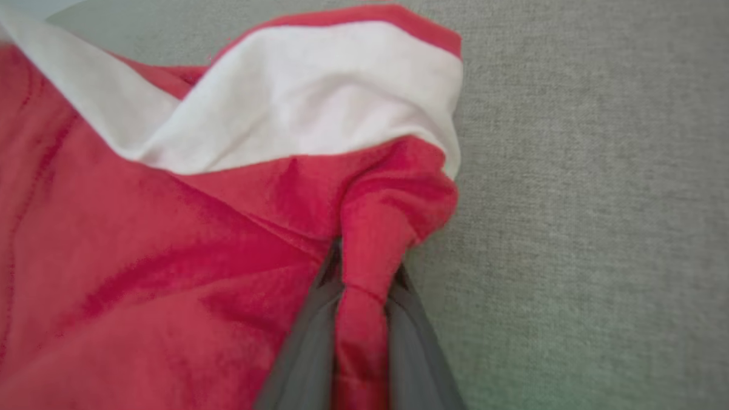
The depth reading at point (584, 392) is 0.08 meters.
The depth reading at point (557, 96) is 0.11 meters.
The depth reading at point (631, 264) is 0.08 meters.
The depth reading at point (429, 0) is 0.14 meters.
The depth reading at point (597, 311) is 0.08 meters.
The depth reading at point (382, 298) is 0.07 meters.
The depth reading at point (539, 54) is 0.12 meters.
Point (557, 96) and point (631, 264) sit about 0.06 meters from each other.
